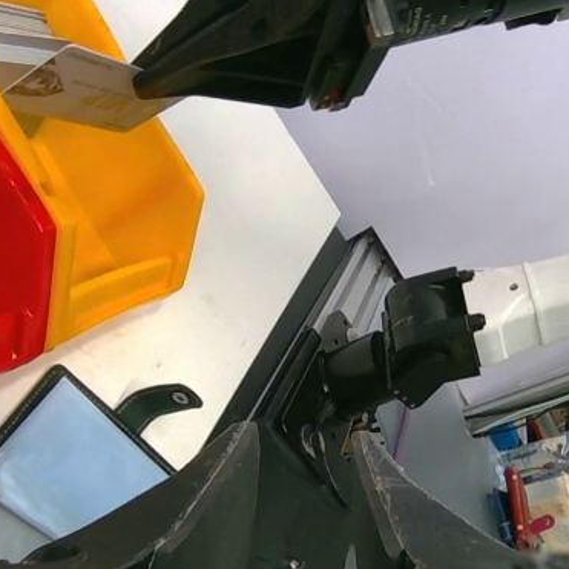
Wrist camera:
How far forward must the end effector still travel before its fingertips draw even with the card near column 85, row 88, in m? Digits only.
0.182
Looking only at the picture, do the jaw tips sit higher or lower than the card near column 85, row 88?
lower
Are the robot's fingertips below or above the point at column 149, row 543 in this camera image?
above
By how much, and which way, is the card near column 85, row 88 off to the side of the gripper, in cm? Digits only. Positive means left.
10.3
